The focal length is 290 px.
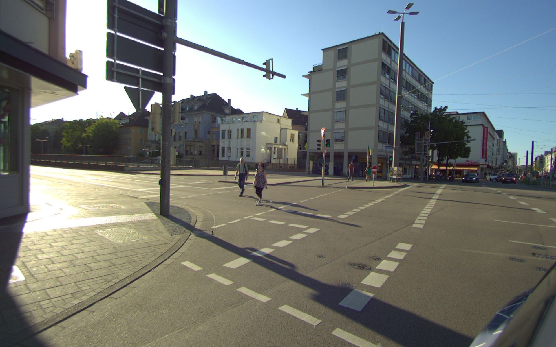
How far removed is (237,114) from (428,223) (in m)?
56.8

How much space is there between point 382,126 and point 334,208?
3390cm

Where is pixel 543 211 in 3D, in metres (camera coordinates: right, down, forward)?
(9.62, 1.43, 10.28)

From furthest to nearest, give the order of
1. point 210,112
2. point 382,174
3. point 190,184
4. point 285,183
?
point 210,112, point 382,174, point 285,183, point 190,184

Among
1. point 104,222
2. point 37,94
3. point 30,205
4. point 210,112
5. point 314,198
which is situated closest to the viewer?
point 104,222

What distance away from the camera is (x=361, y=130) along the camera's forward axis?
41.5 m

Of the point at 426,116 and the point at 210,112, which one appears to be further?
the point at 210,112

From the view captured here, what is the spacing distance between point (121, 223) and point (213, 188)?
9.46m

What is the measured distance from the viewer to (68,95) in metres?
8.29

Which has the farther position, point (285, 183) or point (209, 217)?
point (285, 183)

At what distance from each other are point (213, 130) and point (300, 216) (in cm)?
6404

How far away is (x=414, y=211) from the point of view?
382 inches

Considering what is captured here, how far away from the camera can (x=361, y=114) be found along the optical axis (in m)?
41.5

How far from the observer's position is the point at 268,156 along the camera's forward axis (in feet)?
196

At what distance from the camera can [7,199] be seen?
7.07 meters

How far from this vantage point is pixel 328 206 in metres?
10.4

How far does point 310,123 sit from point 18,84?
42405mm

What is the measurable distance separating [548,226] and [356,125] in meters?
35.7

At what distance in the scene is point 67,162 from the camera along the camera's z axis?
40101 mm

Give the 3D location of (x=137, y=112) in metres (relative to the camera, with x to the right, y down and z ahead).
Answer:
(-3.87, -1.59, 8.16)

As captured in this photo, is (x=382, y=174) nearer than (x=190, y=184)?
No

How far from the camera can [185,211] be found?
9.11 m

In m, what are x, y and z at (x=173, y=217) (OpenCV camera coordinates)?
(-2.83, 1.27, 8.07)
